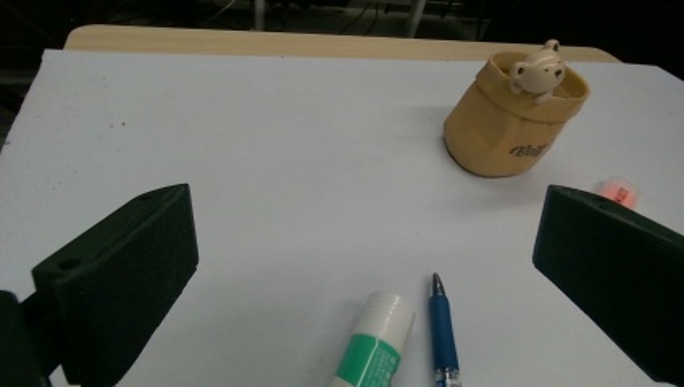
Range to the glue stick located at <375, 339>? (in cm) 16.0 cm
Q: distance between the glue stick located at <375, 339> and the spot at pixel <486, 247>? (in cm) 11.9 cm
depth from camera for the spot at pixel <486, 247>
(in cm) 23.9 cm
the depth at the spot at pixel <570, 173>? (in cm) 31.4 cm
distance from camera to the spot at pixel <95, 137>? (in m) 0.239 m
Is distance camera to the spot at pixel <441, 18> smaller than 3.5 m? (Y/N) Y
